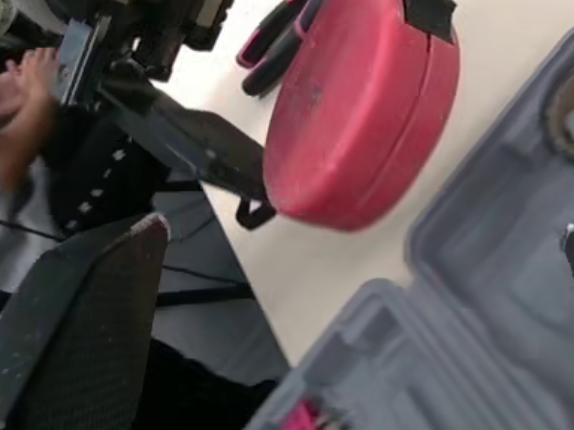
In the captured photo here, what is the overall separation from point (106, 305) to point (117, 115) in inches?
4.73

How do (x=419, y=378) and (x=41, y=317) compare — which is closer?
(x=41, y=317)

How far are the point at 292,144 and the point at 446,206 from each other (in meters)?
0.107

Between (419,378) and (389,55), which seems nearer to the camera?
(389,55)

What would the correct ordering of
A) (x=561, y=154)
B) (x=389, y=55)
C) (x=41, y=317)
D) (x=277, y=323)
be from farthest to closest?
(x=277, y=323)
(x=561, y=154)
(x=389, y=55)
(x=41, y=317)

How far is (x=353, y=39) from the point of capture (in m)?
0.129

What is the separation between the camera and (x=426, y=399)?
21.8 centimetres

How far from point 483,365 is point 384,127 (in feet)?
0.385

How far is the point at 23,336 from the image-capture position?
6.3cm

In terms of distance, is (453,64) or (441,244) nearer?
(453,64)

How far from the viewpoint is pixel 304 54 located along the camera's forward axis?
155 millimetres

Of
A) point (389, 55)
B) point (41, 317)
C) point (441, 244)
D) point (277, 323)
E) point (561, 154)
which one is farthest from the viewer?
point (277, 323)

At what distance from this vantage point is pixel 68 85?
176 mm

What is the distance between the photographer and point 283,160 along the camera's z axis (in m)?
0.148

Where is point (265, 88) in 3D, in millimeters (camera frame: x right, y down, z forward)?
(-15, -89, 412)

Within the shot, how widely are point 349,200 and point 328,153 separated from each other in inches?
0.46

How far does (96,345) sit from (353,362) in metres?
0.199

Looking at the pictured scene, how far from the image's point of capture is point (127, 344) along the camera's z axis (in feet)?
0.273

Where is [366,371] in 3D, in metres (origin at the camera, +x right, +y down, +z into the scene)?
(0.034, 0.066, 0.250)

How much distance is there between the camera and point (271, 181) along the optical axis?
151 mm

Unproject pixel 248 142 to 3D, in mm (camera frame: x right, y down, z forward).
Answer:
(-12, -23, 188)

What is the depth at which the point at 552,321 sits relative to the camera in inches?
7.50
